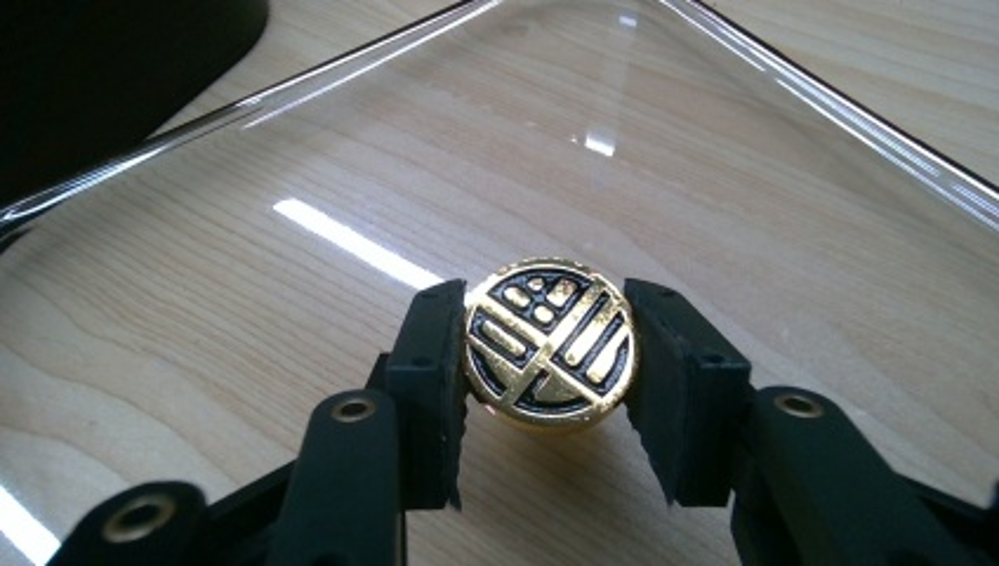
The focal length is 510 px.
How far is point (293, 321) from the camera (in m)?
0.140
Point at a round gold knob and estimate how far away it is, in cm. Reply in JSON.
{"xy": [550, 324], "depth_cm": 9.2}
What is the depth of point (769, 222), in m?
0.150
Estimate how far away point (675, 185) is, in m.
0.157
